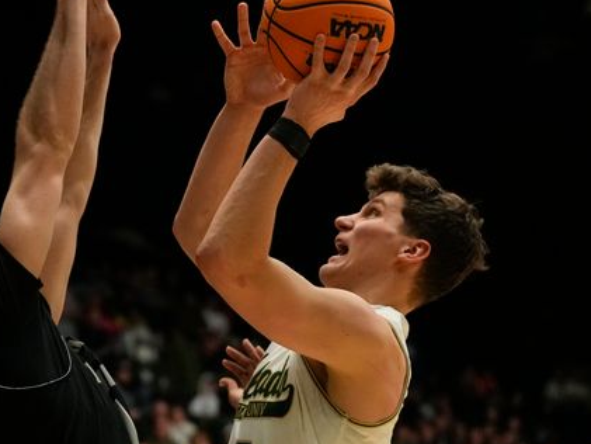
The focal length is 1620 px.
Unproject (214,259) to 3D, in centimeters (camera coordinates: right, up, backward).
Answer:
(-16, -8, -329)

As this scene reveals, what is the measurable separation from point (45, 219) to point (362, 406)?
776 mm

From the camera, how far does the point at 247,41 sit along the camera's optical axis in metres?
3.86

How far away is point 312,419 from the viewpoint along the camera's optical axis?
11.4 feet

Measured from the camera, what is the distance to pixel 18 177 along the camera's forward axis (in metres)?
3.43

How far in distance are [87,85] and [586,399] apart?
17916 mm

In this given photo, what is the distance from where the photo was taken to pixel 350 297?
11.1ft

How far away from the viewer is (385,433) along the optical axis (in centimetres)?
351

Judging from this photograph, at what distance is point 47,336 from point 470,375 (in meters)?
17.6

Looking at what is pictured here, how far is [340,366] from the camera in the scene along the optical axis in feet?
11.1

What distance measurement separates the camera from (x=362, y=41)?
3545 mm

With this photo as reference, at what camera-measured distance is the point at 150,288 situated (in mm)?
18571

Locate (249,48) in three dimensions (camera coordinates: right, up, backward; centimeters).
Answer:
(-11, 41, -387)

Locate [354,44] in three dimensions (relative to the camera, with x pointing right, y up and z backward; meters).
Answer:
(0.12, 0.37, -3.42)

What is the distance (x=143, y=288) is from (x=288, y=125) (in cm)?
1525

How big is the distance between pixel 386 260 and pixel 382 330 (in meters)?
0.33

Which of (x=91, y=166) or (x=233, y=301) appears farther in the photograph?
(x=91, y=166)

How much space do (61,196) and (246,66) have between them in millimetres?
540

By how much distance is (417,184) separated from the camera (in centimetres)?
374
